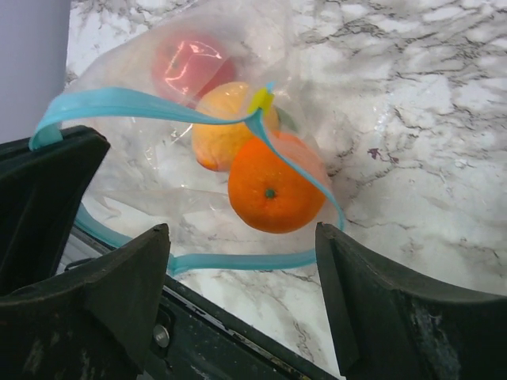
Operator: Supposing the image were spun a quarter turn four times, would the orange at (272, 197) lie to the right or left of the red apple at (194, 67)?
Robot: right
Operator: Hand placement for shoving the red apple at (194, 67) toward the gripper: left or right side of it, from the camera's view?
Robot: left
